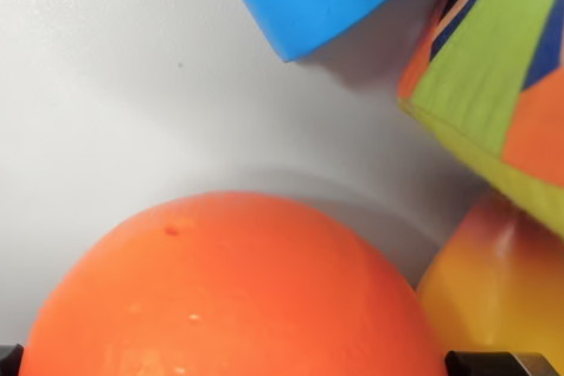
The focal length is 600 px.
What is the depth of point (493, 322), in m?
0.111
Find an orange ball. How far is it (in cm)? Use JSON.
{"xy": [231, 342], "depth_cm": 7.9}
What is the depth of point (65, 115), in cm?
12.7
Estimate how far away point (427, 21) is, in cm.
12.1
